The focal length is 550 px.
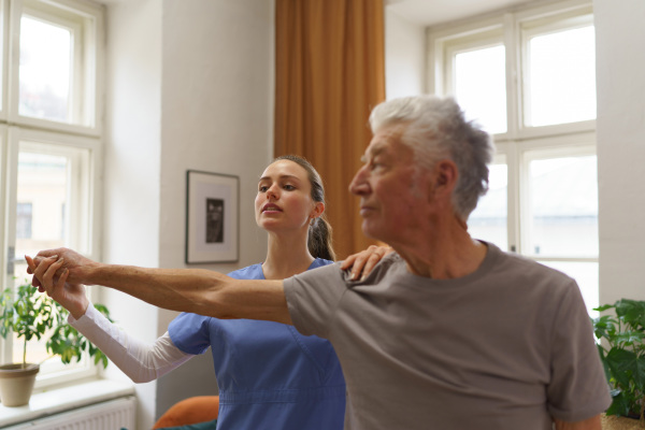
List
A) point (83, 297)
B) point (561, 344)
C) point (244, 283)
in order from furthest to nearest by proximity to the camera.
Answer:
1. point (83, 297)
2. point (244, 283)
3. point (561, 344)

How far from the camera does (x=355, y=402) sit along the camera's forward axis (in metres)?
1.02

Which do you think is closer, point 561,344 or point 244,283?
point 561,344

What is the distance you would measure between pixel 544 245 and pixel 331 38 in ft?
5.94

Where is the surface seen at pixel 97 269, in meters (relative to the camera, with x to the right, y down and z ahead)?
(-0.52, 0.12, 1.26)

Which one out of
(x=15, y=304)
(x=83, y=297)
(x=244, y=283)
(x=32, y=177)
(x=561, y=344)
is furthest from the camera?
(x=32, y=177)

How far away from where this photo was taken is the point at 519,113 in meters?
3.30

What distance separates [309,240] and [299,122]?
1.83m

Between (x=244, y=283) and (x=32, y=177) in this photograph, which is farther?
(x=32, y=177)

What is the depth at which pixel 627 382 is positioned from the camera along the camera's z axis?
6.66 feet

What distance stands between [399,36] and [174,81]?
1.41 meters

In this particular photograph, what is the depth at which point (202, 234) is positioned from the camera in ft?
10.7

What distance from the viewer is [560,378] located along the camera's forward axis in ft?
2.93

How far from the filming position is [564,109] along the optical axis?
3.21 meters

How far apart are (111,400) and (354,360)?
2.39 metres

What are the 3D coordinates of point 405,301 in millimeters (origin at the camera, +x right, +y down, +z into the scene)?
(149, 154, 981)

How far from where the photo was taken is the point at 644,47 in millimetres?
2352

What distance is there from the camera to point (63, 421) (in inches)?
106

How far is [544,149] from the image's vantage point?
324 cm

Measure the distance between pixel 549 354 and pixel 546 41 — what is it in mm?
2877

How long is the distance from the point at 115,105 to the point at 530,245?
2616 millimetres

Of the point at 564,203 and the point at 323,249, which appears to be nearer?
the point at 323,249

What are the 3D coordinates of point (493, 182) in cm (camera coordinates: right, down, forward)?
(107, -21, 345)
